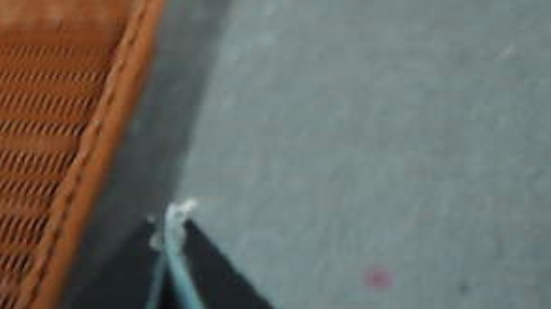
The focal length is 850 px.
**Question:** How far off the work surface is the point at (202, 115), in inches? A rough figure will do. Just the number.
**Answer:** 0

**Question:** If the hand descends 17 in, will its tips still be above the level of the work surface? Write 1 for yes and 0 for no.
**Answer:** 0

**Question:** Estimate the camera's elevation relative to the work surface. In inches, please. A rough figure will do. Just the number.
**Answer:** 14

